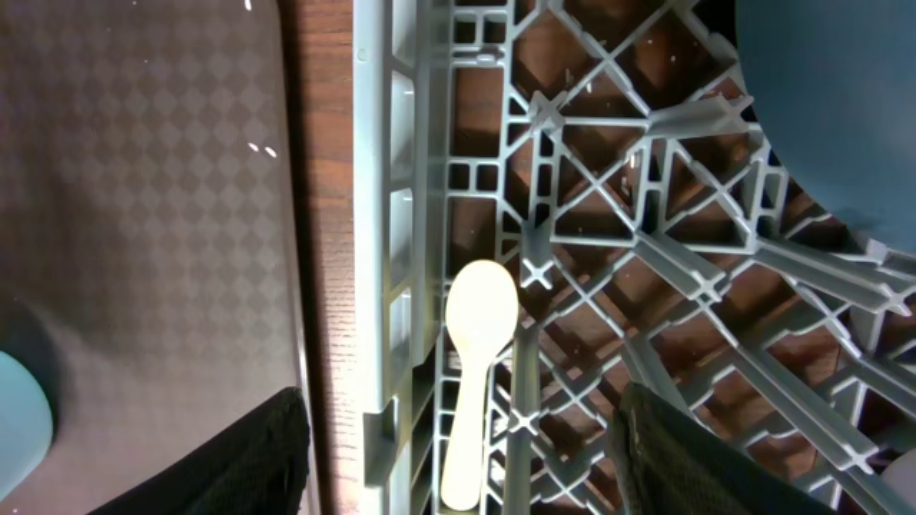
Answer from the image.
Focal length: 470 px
If columns are counted from the image's left edge, is the yellow spoon near (481, 306)'s column number minus the light blue cup near (26, 424)'s positive or negative? positive
Compared with the yellow spoon near (481, 306), does the light blue cup near (26, 424) have more room between it and the photo's top edge? yes
Which word, right or left, makes 'the light blue cup near (26, 424) is not to the ___ of the gripper' true from the camera's view? right
